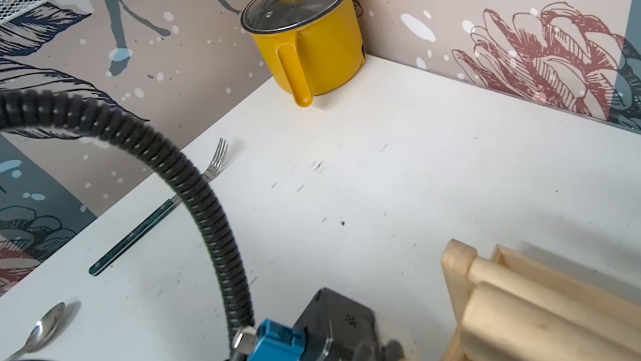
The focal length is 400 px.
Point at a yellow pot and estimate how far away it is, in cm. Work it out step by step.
Pixel: (301, 23)
Opposite edges: (264, 59), (353, 5)
Apparent size = √((353 − 264)² + (59 − 5)²) = 104 px
True size ≈ 14.9 cm
Distance = focal length × true size / apparent size = 400 × 14.9 / 104 = 57.3 cm
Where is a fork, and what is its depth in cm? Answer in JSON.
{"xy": [215, 165], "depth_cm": 56.3}
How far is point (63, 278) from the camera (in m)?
0.493
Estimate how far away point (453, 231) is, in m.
0.408
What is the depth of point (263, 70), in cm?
76.4
